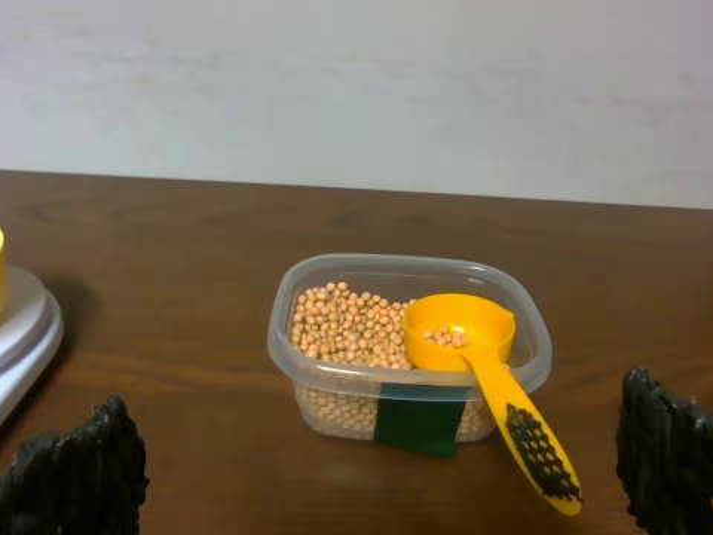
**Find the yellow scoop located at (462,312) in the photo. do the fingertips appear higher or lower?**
Lower.

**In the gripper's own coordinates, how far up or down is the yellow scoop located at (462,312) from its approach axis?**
8.4 centimeters down.

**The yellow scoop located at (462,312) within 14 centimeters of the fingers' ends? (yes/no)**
No.

